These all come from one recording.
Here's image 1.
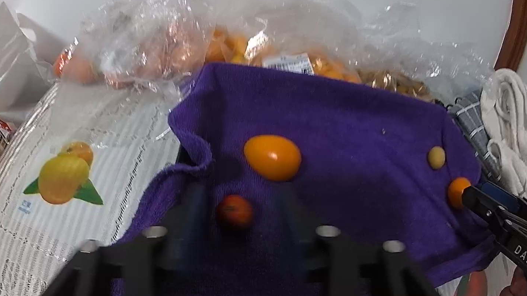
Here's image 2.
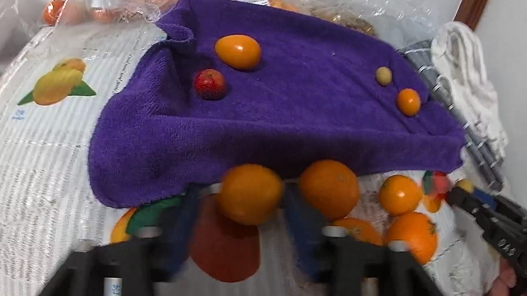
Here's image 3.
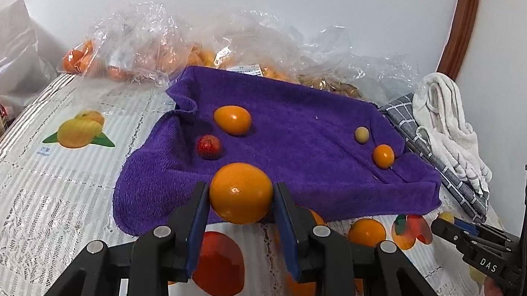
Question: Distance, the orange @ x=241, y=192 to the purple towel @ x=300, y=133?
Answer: 204mm

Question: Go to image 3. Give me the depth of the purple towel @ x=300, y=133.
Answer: 291mm

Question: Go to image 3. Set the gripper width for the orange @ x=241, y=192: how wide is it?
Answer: 31mm

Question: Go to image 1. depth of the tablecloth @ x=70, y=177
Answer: 146mm

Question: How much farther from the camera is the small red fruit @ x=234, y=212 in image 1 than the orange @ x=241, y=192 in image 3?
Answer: 22mm

